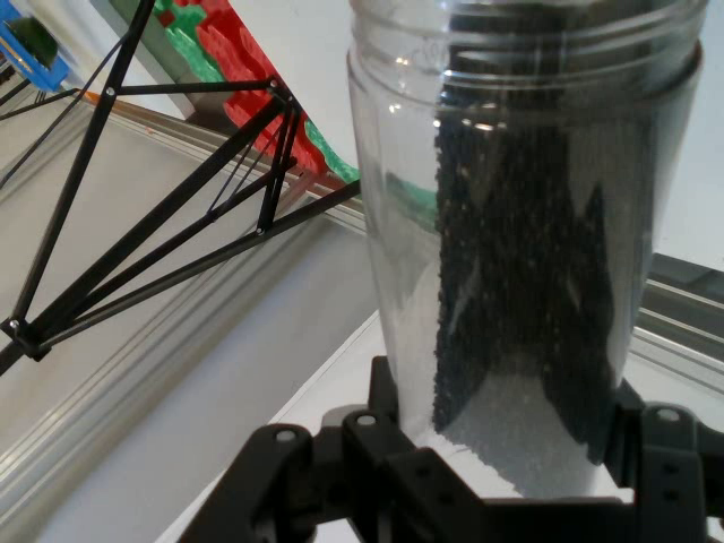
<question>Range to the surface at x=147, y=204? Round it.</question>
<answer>Roughly 153 cm</answer>
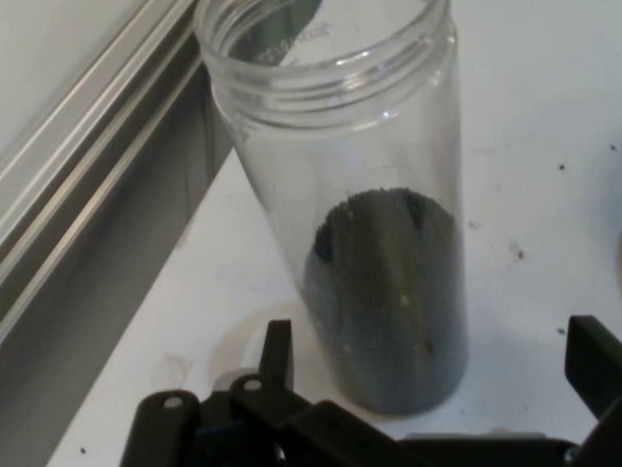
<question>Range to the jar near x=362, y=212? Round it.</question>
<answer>Roughly 17 cm</answer>
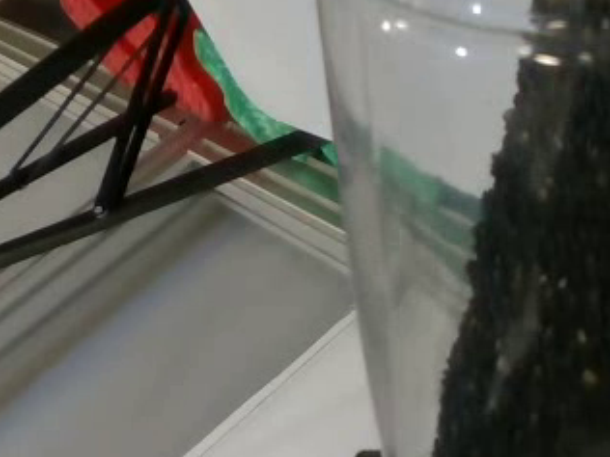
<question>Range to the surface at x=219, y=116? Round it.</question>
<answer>Roughly 109 cm</answer>
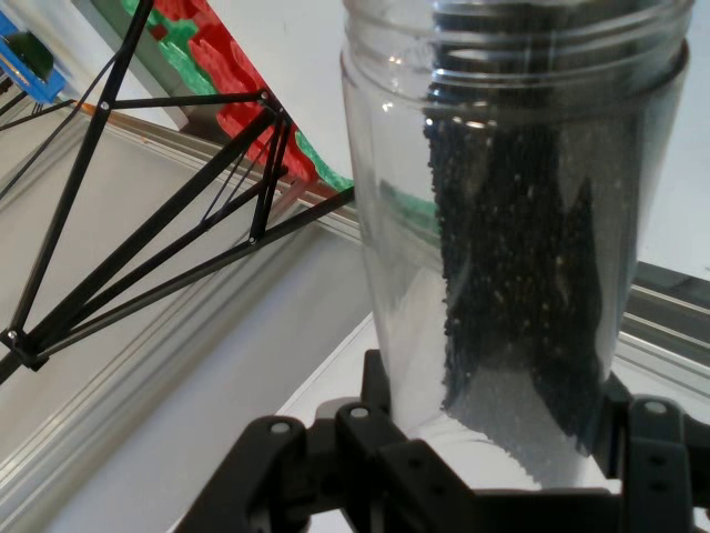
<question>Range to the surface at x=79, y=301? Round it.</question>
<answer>Roughly 84 cm</answer>
